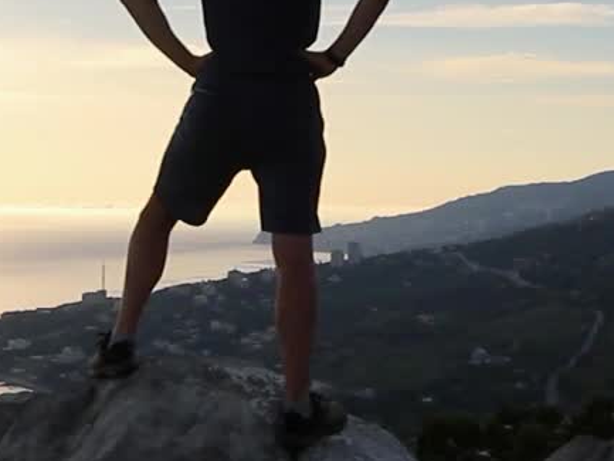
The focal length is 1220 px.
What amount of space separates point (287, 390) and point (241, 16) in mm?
2608

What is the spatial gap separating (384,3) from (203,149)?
1519 mm

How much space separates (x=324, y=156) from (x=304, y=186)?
0.24 m

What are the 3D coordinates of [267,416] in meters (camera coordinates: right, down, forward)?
(-0.27, 1.29, 8.73)

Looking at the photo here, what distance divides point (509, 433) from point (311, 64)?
1319 inches

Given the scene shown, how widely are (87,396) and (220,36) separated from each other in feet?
9.23

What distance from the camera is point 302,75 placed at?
7.66 metres

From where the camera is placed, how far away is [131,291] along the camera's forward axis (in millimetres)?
8338

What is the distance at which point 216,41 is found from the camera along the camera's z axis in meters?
7.72

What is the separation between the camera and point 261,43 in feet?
25.0

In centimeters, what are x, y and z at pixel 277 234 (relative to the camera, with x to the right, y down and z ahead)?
(-18, 2, 772)

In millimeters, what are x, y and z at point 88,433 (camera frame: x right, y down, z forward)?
(-1461, 1356, 8495)

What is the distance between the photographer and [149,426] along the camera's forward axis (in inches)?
329

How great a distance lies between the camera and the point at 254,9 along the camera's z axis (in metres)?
7.57

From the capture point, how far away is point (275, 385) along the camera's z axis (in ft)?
30.3

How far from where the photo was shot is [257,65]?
7623 mm

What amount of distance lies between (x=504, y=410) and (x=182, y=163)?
124ft

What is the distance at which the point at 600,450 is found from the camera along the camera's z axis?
10154 mm
